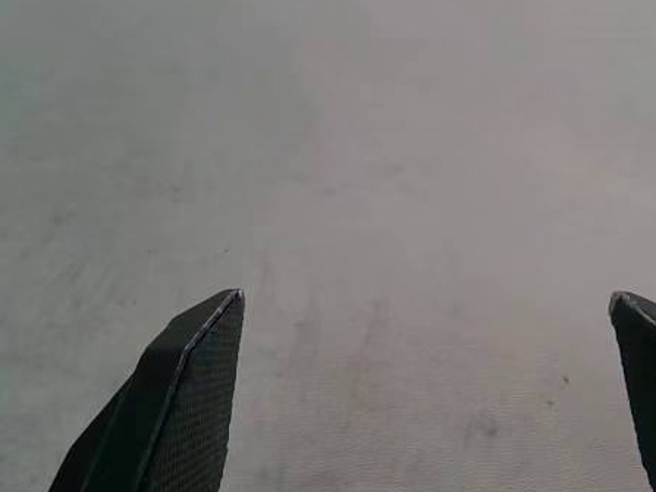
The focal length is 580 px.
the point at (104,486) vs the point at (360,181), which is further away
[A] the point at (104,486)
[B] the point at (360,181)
B
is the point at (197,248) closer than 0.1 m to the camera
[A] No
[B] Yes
A
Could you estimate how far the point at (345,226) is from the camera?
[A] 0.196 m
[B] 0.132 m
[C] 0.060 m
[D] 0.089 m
A
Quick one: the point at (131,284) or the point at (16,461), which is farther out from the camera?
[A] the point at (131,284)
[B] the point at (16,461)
A
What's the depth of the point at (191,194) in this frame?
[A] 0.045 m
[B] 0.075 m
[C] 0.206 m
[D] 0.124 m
C
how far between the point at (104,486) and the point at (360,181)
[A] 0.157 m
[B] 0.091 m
A
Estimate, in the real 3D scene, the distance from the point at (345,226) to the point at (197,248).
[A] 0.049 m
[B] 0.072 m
A
